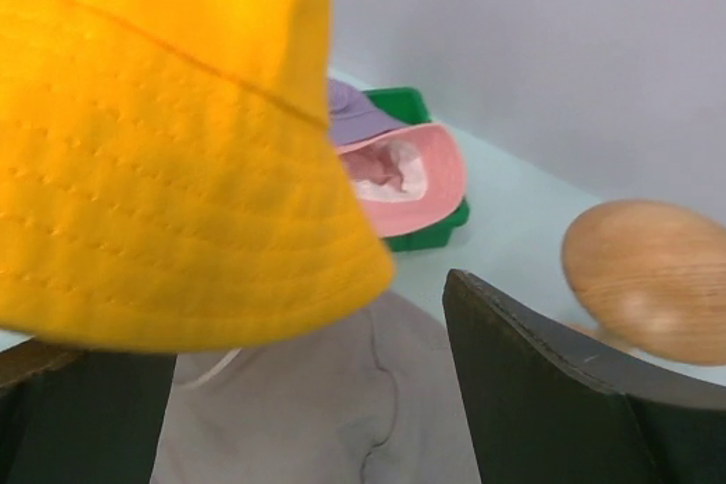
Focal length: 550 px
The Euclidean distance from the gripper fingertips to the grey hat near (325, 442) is 13 cm.
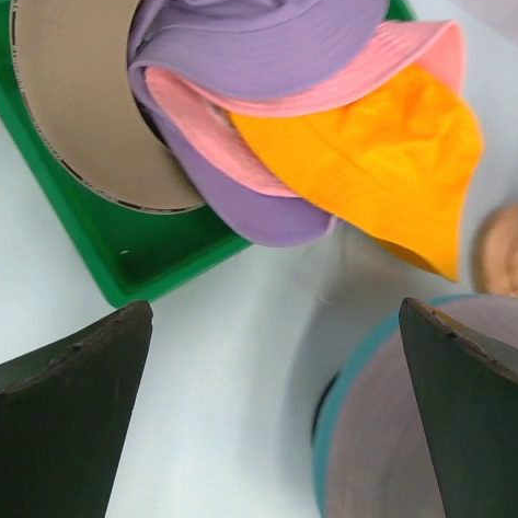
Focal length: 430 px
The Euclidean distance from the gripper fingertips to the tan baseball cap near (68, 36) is 19 cm.
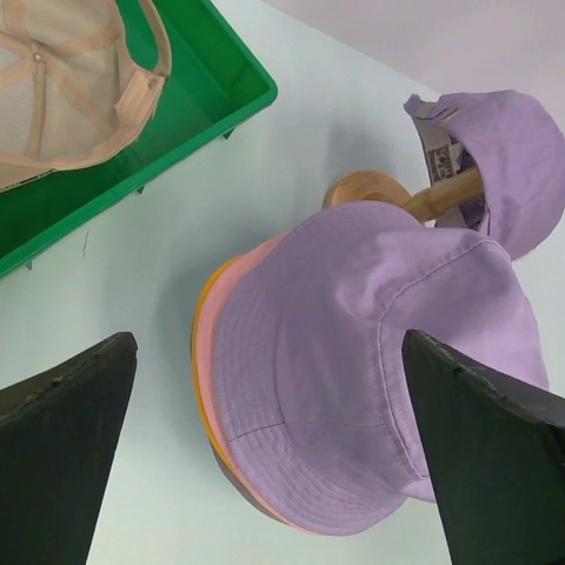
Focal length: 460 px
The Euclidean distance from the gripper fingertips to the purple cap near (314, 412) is 12 cm.
